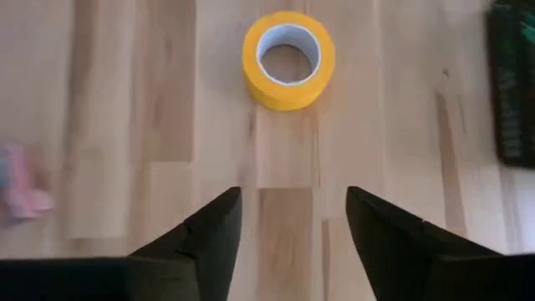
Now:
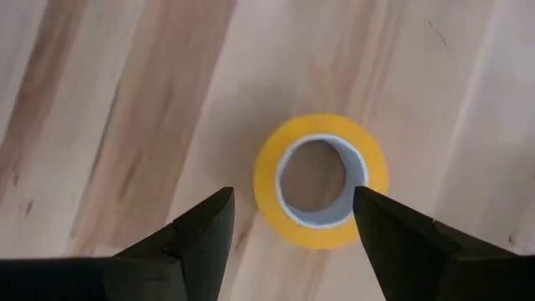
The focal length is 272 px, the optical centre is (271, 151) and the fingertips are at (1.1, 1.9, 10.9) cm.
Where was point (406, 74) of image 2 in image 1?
out of view
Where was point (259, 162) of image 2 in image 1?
[243, 53]
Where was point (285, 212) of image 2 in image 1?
[272, 80]
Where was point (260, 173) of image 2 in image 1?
[246, 61]
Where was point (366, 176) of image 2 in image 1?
[319, 49]
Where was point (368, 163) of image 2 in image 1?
[316, 36]
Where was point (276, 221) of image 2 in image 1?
[270, 89]
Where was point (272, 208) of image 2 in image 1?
[263, 82]
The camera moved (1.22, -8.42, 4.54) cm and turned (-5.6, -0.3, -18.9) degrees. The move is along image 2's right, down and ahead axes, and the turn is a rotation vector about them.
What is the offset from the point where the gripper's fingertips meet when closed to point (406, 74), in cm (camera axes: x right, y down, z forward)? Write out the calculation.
Match in image 1: out of view, so can't triangulate
Depth ≈ 14.8 cm
Right of the camera = (x - centre x) · depth / focal length = (406 - 271) · 14.8 / 272 = 7.3 cm
Down from the camera = (y - centre y) · depth / focal length = (74 - 151) · 14.8 / 272 = -4.2 cm
From the fingertips = (right, down, depth) - fingertips = (7.3, -4.2, 14.8) - (1.1, 1.9, 10.9) = (6.2, -6.1, 3.9) cm
Is that point where the fingertips would close? no
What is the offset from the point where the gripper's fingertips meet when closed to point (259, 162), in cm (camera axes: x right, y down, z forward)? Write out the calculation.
Match in image 1: (243, 53)
Lens distortion: small
Corrected for the turn = (243, 53) rotated by (5.6, 0.3, 18.9) degrees = (282, 18)
Disparity in y = 18 - 162 = -144 px
Pixels from centre = 18 - 151 = -133 px
Depth = (focal length · move down - pixels from centre · move ahead) / disparity = (272 · (-8.42) - (-133) · 4.54) / (-144) = (-2290.24 - (-603.82)) / (-144) = -1686.42 / (-144) = 11.7 cm
Right of the camera = (x - centre x) · depth / focal length = (259 - 271) · 11.7 / 272 = -0.5 cm
Down from the camera = (y - centre y) · depth / focal length = (162 - 151) · 11.7 / 272 = 0.5 cm
From the fingertips = (right, down, depth) - fingertips = (-0.5, 0.5, 11.7) - (1.1, 1.9, 10.9) = (-1.6, -1.4, 0.8) cm
Is that point where the fingertips would close? maybe
